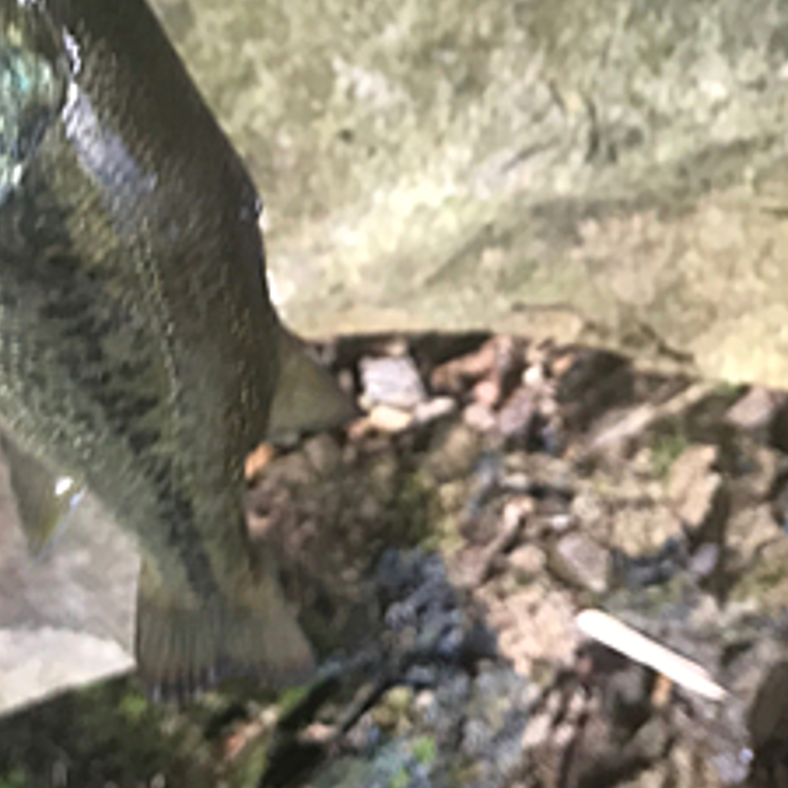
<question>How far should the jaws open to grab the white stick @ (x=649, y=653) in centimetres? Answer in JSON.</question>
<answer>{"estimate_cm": 0.7}</answer>
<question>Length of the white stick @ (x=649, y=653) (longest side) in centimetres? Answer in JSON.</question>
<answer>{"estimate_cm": 4.4}</answer>
